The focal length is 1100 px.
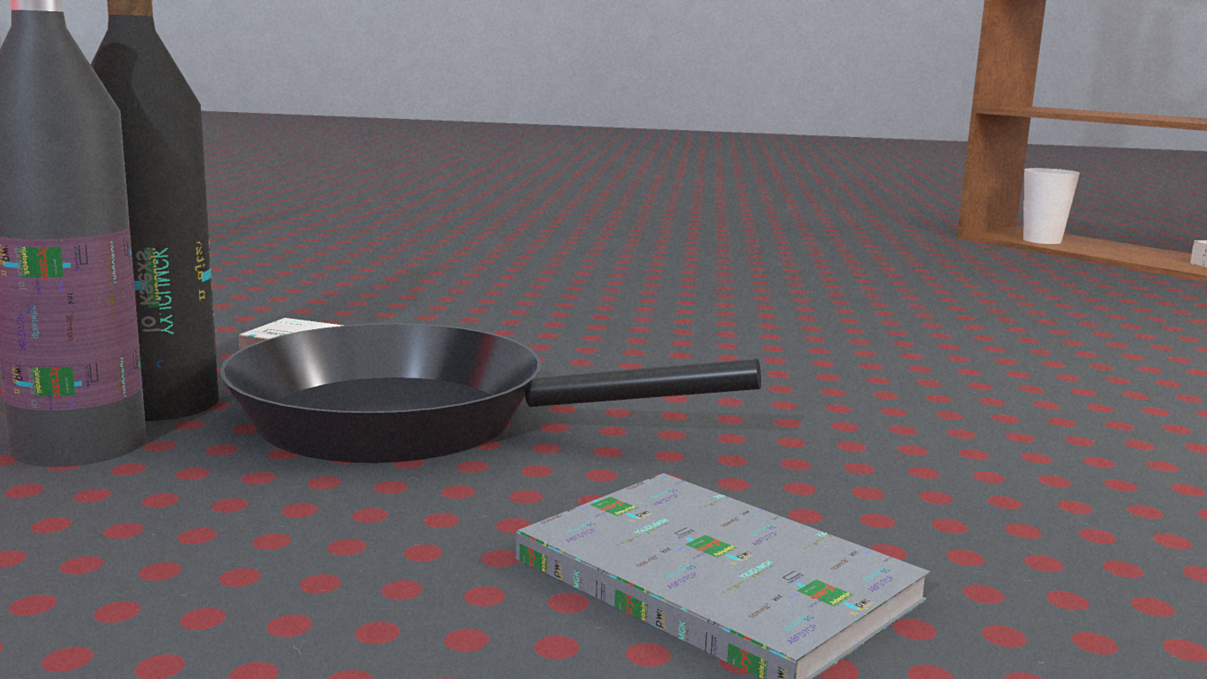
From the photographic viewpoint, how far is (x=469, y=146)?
3036 mm

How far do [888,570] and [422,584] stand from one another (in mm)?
252

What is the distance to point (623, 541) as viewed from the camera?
2.033ft

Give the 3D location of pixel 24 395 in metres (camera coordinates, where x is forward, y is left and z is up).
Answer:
(0.730, 0.383, -0.037)

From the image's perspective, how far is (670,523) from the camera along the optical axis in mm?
645

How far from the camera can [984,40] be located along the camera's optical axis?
66.82 inches

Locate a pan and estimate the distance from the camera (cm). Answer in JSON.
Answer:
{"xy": [425, 381], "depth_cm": 93.9}

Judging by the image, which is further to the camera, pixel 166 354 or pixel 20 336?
pixel 166 354

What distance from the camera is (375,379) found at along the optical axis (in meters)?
0.94

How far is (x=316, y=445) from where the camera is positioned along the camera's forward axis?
761mm

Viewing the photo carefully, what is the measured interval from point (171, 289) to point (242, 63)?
3.42 metres

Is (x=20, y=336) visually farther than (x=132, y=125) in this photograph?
No

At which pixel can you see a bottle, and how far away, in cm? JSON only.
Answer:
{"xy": [163, 213], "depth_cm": 80.1}

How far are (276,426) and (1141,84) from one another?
12.012ft

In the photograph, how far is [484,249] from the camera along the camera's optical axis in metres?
1.56

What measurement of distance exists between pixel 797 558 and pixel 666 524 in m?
0.08

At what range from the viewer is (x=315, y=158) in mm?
2601

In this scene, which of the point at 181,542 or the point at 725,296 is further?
the point at 725,296

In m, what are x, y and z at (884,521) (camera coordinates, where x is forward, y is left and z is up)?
(0.699, -0.178, -0.116)
